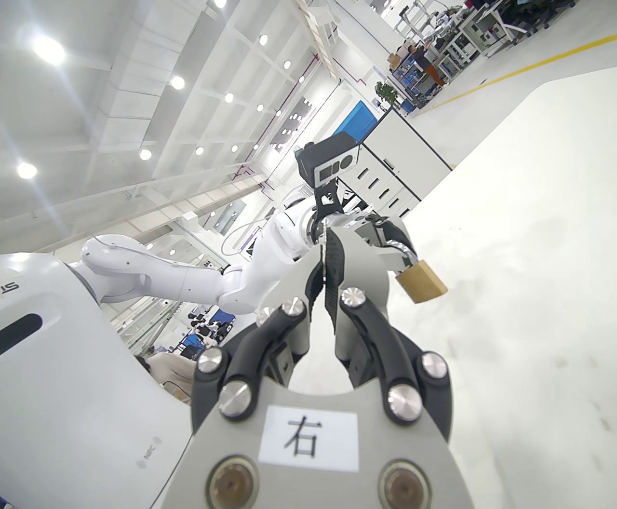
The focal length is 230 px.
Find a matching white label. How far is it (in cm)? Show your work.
Position in the image: (299, 437)
Edge pixels: (262, 434), (358, 443)
Apparent span = √((358 − 262)² + (443 − 434)²) = 96 px
Physical span ≈ 2.6 cm
Depth = focal length × physical span / apparent span = 230 × 2.6 / 96 = 6.2 cm
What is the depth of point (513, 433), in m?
0.145
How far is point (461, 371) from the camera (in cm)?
21.3
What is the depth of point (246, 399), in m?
0.064
